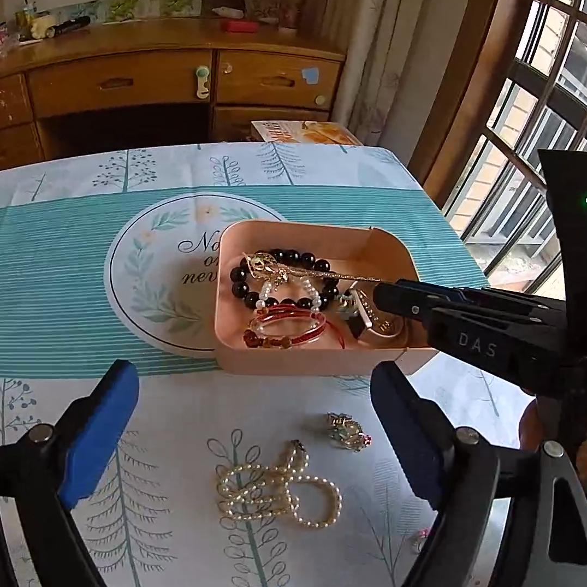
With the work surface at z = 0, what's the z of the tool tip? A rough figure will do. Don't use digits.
five inches
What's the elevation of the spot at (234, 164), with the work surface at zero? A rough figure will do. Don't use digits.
zero inches
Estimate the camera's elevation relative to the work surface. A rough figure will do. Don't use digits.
ten inches
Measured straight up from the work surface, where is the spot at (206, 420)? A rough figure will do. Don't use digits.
zero inches
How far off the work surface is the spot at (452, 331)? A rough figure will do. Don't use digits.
six inches
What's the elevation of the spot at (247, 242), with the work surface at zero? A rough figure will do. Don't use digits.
one inch
